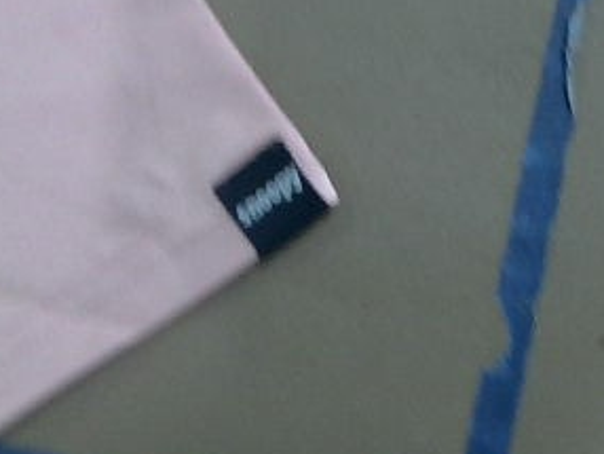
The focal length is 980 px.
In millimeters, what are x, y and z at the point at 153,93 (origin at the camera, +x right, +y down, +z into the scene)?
(-35, -32, 238)

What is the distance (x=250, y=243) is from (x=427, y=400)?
0.06 m

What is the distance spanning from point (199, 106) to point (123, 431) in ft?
0.26

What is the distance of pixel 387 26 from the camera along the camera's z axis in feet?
0.75

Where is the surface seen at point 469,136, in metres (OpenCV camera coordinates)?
(0.039, -0.021, 0.225)

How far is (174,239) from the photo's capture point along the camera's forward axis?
238 mm

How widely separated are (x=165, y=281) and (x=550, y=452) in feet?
0.32

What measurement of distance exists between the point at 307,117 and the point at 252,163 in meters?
0.02

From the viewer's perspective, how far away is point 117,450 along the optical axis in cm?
24.2

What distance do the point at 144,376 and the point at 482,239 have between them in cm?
8.6

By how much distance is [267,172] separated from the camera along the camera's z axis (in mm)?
233

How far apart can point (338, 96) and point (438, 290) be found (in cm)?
5.1

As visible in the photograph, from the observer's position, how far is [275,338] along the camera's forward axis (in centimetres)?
23.5

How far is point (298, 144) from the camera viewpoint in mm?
232

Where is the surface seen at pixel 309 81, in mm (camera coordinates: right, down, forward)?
(2, -35, 231)

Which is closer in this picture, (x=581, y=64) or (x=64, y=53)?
(x=581, y=64)

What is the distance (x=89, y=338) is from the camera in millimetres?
242

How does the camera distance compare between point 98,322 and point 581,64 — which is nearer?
point 581,64

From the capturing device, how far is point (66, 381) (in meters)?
0.24

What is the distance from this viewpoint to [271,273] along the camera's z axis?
0.768ft
